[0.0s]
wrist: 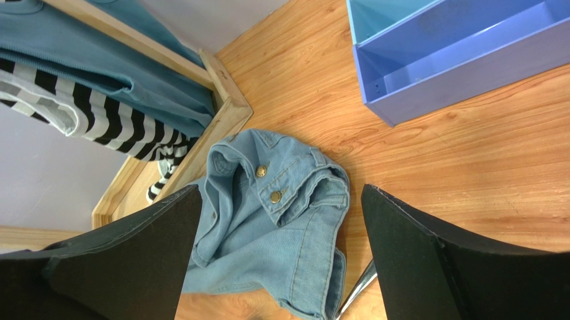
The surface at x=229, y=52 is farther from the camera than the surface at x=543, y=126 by 40.4 cm.
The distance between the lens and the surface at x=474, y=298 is 6.2 cm.
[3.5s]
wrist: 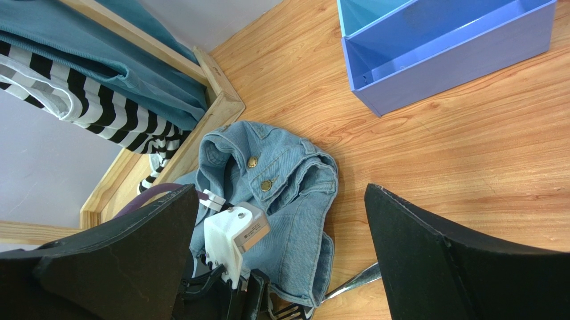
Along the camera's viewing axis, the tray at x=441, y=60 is 26.3 cm out.
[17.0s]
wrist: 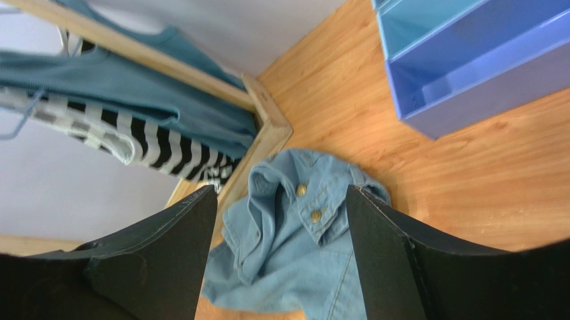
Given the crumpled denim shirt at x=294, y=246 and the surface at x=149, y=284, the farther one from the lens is the crumpled denim shirt at x=294, y=246.
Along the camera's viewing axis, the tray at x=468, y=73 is 30.8 cm out.
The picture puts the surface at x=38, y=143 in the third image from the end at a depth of 74.4 cm.
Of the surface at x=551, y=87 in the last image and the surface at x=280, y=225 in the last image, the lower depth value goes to the surface at x=551, y=87 in the last image.
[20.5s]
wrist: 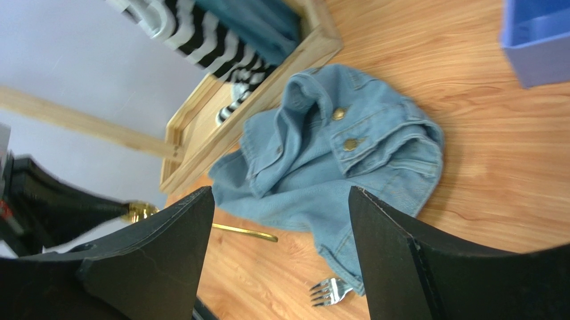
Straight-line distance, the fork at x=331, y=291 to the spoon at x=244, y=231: 21.1 cm.
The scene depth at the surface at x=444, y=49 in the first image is 32.0 cm.
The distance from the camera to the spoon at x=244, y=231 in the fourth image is 50.1 cm.
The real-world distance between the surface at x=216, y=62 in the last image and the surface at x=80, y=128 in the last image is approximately 43.1 cm.
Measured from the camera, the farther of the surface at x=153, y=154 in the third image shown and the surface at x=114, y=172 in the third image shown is the surface at x=114, y=172 in the third image shown.
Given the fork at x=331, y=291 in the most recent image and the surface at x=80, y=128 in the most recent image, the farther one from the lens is the surface at x=80, y=128 in the most recent image.
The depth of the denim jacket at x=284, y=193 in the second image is 39.2 cm.
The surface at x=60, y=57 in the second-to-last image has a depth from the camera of 37.1 cm.
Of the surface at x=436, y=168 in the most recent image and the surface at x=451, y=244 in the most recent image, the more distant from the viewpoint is the surface at x=436, y=168 in the most recent image.
